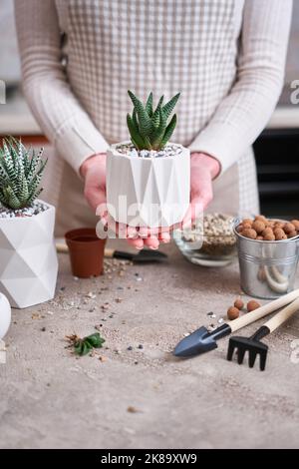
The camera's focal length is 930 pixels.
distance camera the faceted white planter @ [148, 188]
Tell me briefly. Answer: From the viewpoint of this photo, the faceted white planter @ [148, 188] is 46 inches away.
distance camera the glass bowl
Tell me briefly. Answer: From the viewpoint of this photo, the glass bowl is 51 inches away.
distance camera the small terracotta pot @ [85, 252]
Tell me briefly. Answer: From the viewpoint of this photo, the small terracotta pot @ [85, 252] is 50 inches away.
